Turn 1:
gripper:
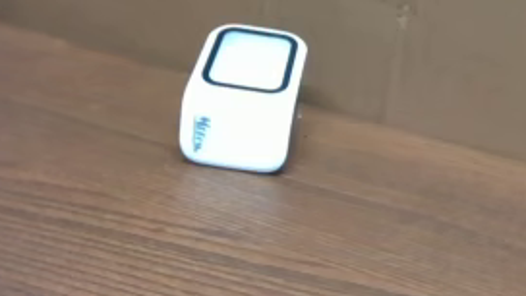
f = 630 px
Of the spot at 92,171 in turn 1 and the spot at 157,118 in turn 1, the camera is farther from the spot at 157,118 in turn 1.
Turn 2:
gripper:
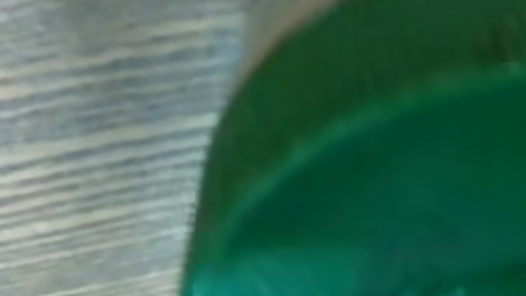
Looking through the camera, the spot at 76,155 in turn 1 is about 537 mm away.
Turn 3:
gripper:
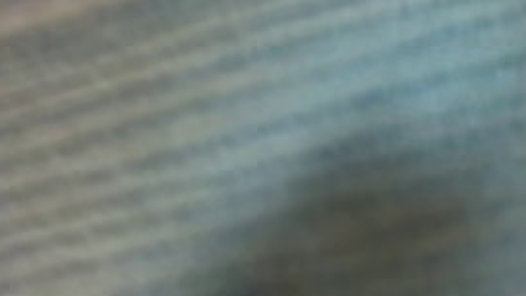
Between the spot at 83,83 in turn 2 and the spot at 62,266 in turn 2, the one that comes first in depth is the spot at 83,83 in turn 2.
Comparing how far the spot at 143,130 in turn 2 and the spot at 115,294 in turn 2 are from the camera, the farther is the spot at 115,294 in turn 2.
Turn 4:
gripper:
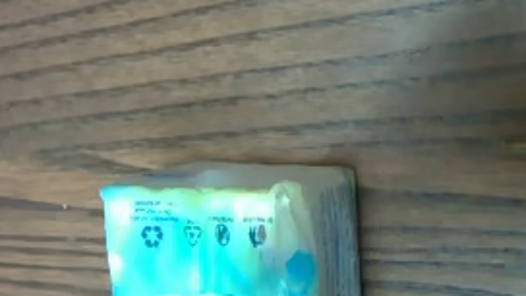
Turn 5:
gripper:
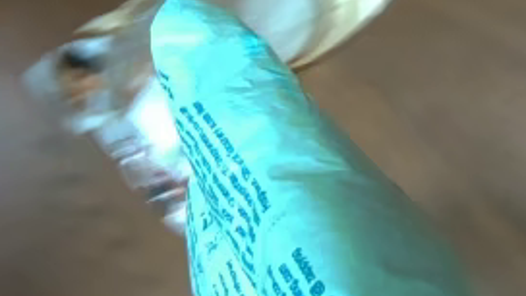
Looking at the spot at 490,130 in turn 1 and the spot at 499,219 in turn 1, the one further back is the spot at 490,130 in turn 1.
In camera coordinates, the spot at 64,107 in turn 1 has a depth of 620 mm.
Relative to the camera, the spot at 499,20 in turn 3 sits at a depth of 151 mm.
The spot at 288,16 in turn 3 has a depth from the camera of 162 mm.
